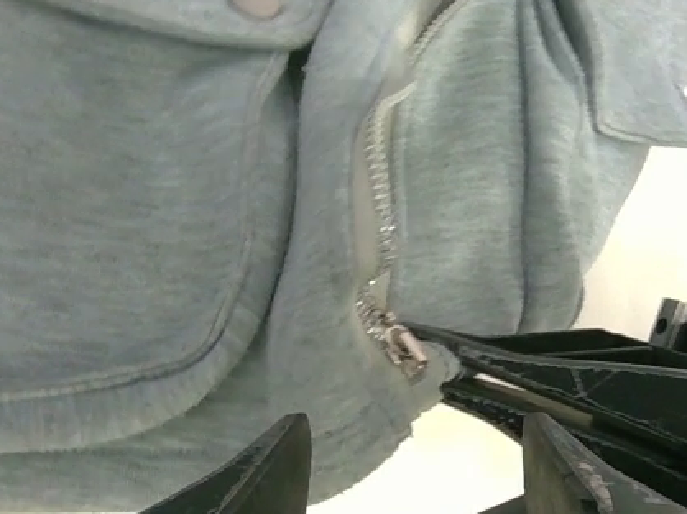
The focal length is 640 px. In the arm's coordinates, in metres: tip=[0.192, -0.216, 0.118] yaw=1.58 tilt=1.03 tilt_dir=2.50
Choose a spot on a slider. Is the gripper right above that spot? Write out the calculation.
Slider: pixel (395, 348)
Where the gripper would land: (293, 398)
Error right in the image ~ 0.025 m
Error up in the image ~ 0.013 m
Image right, in the arm's axes = (cos(yaw), sin(yaw)) = (cos(1.58), sin(1.58)) = (-0.009, 1.000)
Image up, in the arm's axes = (-sin(yaw), cos(yaw)) = (-1.000, -0.009)
Move = error right * image right + error up * image up = 0.025 * (-0.009, 1.000) + 0.013 * (-1.000, -0.009) = (-0.013, 0.025) m
Target = tip + move = (0.192, -0.216) + (-0.013, 0.025) = (0.179, -0.191) m
Distance to move = sqrt((-0.013)**2 + 0.025**2) = 0.028 m
Lined up (within 0.02 m)? 0.028 >= 0.02, so no
